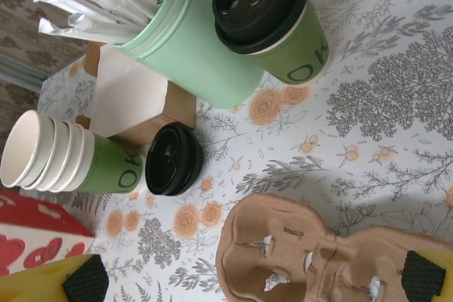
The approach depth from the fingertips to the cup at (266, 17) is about 18.7 cm.
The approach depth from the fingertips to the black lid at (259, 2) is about 19.9 cm.
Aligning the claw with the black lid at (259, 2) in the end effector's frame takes 0.6 cm right and 7.6 cm up.
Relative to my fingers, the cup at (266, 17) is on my right.
